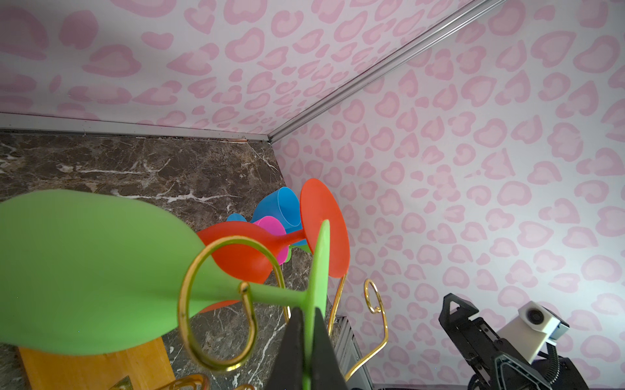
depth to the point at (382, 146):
71.8 centimeters.
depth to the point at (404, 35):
56.2 centimeters.
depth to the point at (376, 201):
76.0 centimeters.
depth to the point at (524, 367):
28.4 centimeters.
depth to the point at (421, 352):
78.3 centimeters.
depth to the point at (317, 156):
81.6 centimeters.
